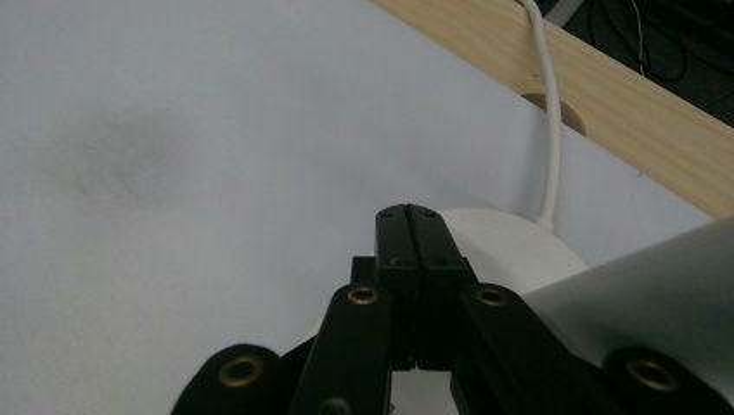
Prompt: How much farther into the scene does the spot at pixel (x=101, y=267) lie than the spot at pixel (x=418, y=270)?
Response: 75 mm

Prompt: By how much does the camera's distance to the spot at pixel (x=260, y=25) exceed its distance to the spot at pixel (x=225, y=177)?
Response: 40 mm

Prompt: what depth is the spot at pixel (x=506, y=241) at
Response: 145 mm

